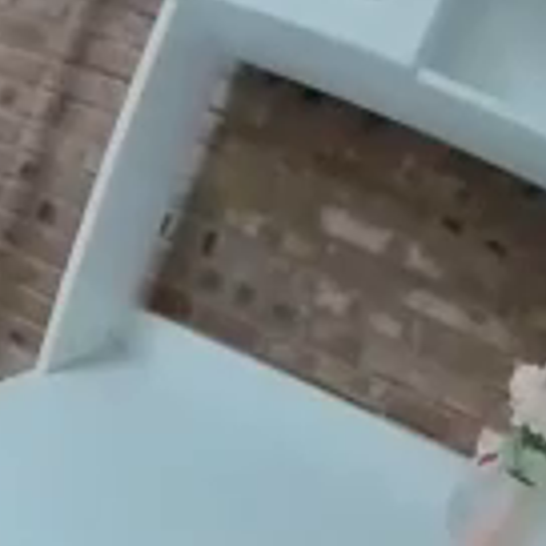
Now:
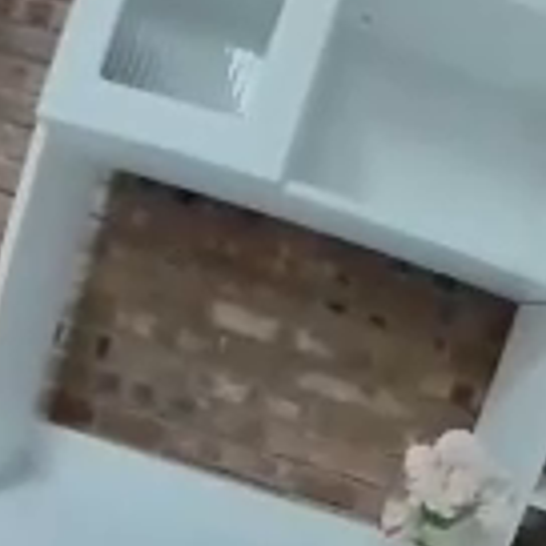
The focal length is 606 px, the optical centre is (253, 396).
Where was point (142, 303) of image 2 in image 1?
[253, 202]
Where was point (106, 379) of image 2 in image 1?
[208, 275]
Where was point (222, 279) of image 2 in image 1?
[338, 185]
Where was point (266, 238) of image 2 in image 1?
[389, 147]
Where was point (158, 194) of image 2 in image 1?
[282, 91]
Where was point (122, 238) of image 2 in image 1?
[239, 134]
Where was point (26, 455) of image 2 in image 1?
[120, 338]
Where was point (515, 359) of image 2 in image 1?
out of view
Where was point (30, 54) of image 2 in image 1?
out of view
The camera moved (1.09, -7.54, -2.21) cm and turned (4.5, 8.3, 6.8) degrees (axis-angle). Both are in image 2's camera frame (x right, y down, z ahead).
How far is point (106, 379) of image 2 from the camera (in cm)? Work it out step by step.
Match in image 1: (208, 275)
Lens distortion: small
With the camera's turn undone = (208, 275) rotated by (-4.5, -8.3, -6.8) degrees = (108, 333)
Disparity in y = 333 - 379 = -46 px
Pixels from centre = 333 - 396 = -63 px
Depth = (focal length · move down - pixels from centre · move ahead) / disparity = (606 · (-7.54) - (-63) · (-2.21)) / (-46) = (-4569.24 - 139.23) / (-46) = -4708.47 / (-46) = 102.4 cm
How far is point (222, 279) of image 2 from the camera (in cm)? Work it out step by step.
Match in image 1: (338, 185)
Lens distortion: too large to triangulate
Estimated depth ≈ 99.2 cm
